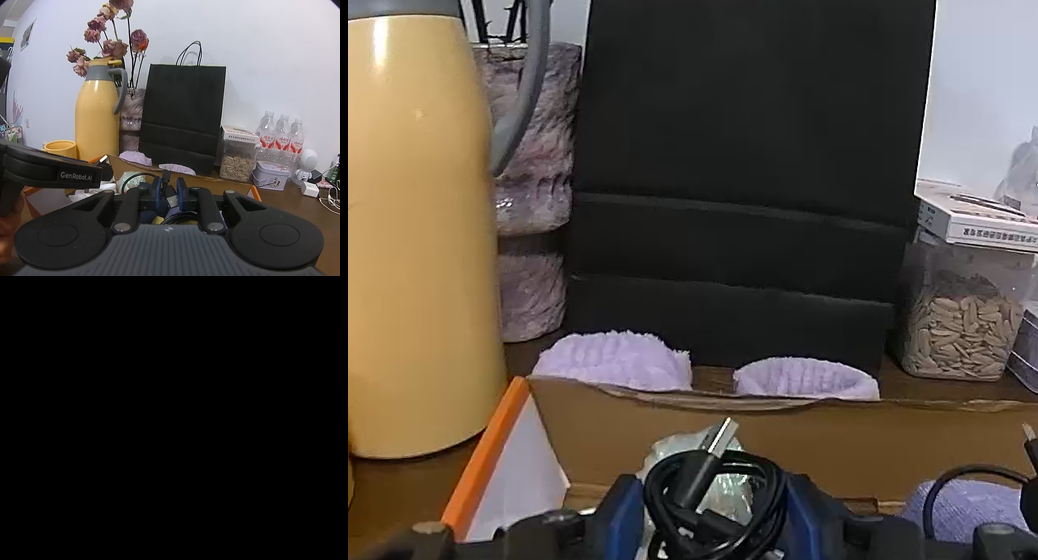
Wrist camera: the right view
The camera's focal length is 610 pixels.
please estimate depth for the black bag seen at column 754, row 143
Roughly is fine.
Depth: 43cm.
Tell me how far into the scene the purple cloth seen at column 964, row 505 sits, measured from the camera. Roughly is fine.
Close to 21cm.
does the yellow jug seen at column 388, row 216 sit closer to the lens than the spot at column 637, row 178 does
yes
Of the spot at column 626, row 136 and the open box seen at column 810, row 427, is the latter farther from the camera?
no
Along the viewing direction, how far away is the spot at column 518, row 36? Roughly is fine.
40cm from the camera.
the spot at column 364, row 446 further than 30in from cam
no
